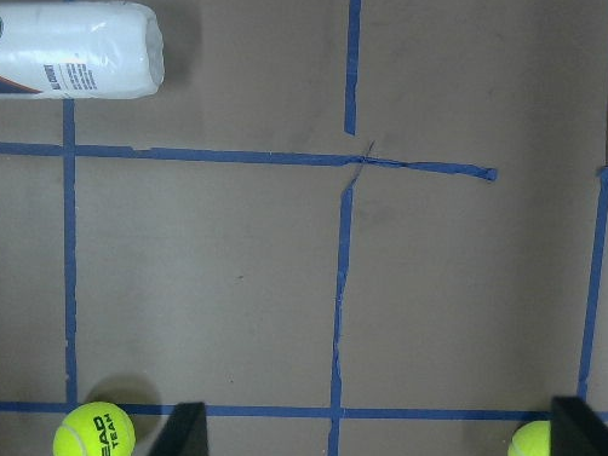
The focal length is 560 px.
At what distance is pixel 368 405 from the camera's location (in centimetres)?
53.8

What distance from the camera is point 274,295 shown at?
0.521 meters

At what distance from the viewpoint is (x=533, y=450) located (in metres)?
0.499

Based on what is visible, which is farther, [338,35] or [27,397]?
[27,397]

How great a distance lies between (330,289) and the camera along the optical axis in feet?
1.706

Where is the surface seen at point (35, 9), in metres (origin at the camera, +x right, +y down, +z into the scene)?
(-0.199, -0.163, 0.421)

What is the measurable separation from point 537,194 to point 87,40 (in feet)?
1.304

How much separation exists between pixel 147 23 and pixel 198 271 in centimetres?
21.5

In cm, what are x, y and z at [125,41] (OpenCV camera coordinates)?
(-13.2, -13.8, 42.0)

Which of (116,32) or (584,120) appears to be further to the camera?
(584,120)

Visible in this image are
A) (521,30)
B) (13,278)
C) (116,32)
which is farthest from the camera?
(13,278)

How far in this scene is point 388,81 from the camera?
0.490 m

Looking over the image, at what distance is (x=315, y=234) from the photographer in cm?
51.2

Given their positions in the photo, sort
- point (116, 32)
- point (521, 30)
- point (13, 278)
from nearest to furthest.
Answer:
1. point (116, 32)
2. point (521, 30)
3. point (13, 278)

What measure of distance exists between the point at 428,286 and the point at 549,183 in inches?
5.73

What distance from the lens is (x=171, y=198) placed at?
50.7 cm

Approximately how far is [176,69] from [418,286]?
291 millimetres

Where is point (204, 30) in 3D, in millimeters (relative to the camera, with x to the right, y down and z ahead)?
(-86, -170, 484)

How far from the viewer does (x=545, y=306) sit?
52.2 centimetres

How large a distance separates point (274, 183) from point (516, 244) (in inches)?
9.07

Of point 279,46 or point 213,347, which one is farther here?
point 213,347

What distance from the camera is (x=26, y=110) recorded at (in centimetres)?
49.5

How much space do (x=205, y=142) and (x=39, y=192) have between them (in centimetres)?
15.3
